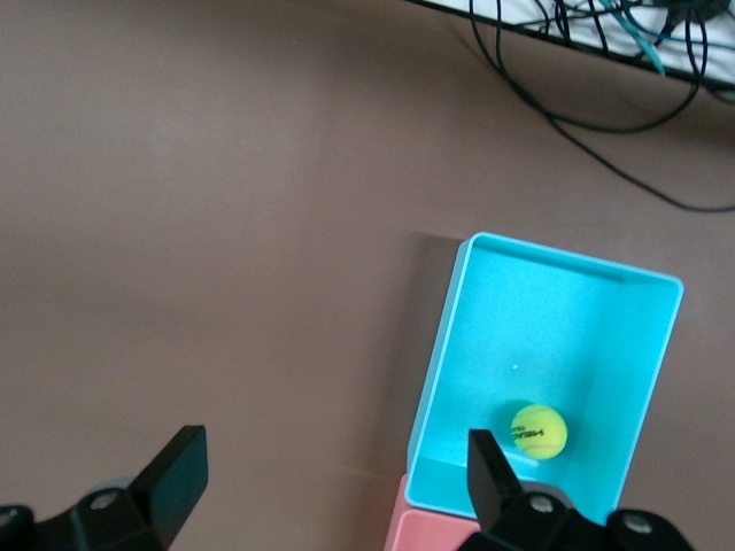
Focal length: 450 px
the ball at (538, 431) distance from lens: 21.2 inches
pixel (236, 142) → pixel (106, 327) length: 11.8 inches
dist pixel (121, 432) to pixel (525, 271): 23.1 inches
pixel (121, 432) camera distance: 23.7 inches
measured depth of pixel (191, 82): 22.0 inches
distance pixel (575, 105) to the ball at (538, 431): 16.2 inches
camera depth of pixel (525, 271): 22.8 inches
